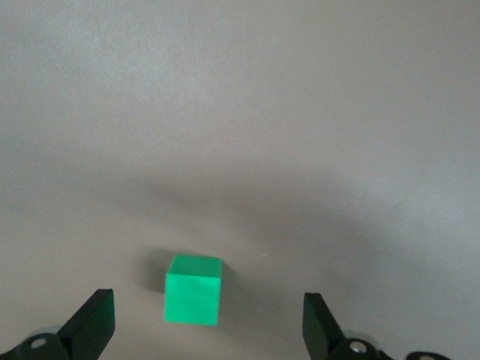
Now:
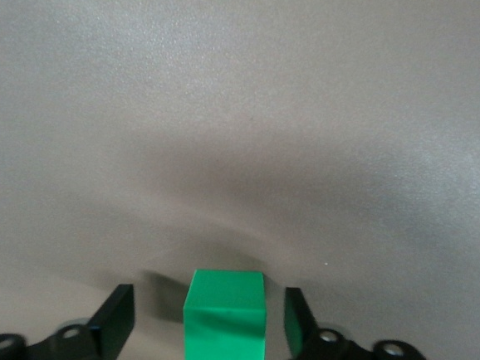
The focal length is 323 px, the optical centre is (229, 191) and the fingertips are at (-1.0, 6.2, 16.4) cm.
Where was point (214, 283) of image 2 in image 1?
[186, 263]
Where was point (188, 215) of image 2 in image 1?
[168, 216]
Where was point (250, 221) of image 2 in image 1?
[215, 223]
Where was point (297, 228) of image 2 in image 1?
[249, 229]
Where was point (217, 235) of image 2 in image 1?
[191, 231]
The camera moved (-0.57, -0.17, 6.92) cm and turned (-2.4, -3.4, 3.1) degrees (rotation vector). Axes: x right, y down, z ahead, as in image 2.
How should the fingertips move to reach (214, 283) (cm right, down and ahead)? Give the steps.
Same point in image 1: (186, 263)
Lens distortion: small
Corrected for the turn = (186, 263) rotated by (2.4, 3.4, -3.1) degrees = (209, 250)
Parallax in y = 250 - 283 = -33 px
Pixels from centre = 250 - 191 = 59 px
Depth = (focal length * move down - pixels from centre * move ahead) / parallax = (323 * (-0.17) - 59 * 6.92) / (-33) = (-54.91 - 408.28) / (-33) = -463.19 / (-33) = 14.0 cm
Right of the camera = (x - centre x) * depth / focal length = (214 - 229) * 14.0 / 323 = -0.7 cm
Down from the camera = (y - centre y) * depth / focal length = (283 - 191) * 14.0 / 323 = 4.0 cm
Offset = (right, down, depth) - fingertips = (-0.7, 4.0, 14.0) - (-1.0, 6.2, 16.4) = (0.3, -2.2, -2.4) cm
If I closed now, would that point be between the fingertips? no
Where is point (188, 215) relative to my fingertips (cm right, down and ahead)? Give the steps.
Same point in image 1: (168, 216)
Lens distortion: small
Corrected for the turn = (168, 216) rotated by (2.4, 3.4, -3.1) degrees = (189, 205)
Parallax in y = 205 - 215 = -10 px
Pixels from centre = 205 - 191 = 14 px
Depth = (focal length * move down - pixels from centre * move ahead) / parallax = (323 * (-0.17) - 14 * 6.92) / (-10) = (-54.91 - 96.88) / (-10) = -151.79 / (-10) = 15.2 cm
Right of the camera = (x - centre x) * depth / focal length = (188 - 229) * 15.2 / 323 = -1.9 cm
Down from the camera = (y - centre y) * depth / focal length = (215 - 191) * 15.2 / 323 = 1.1 cm
Offset = (right, down, depth) - fingertips = (-1.9, 1.1, 15.2) - (-1.0, 6.2, 16.4) = (-0.9, -5.1, -1.2) cm
If I closed now, would that point be between the fingertips? no
